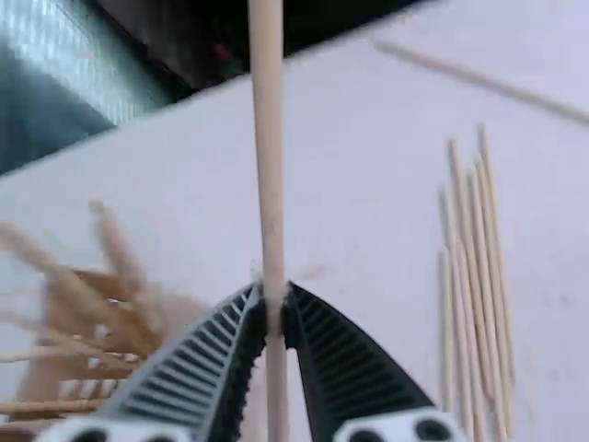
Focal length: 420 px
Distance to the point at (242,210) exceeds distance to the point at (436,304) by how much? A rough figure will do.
The point at (242,210) sits deeper in the scene than the point at (436,304), by 5 cm.

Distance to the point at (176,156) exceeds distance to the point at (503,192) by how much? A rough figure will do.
The point at (176,156) sits deeper in the scene than the point at (503,192), by 8 cm.

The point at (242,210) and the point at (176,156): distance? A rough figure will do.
Measured point to point, the point at (242,210) and the point at (176,156) are 9 cm apart.

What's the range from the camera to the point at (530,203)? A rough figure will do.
The point at (530,203) lies at roughly 31 cm from the camera.

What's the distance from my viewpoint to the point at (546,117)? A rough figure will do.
The point at (546,117) lies at roughly 32 cm from the camera.

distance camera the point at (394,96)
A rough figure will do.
The estimated depth of the point at (394,96) from the camera is 35 cm.

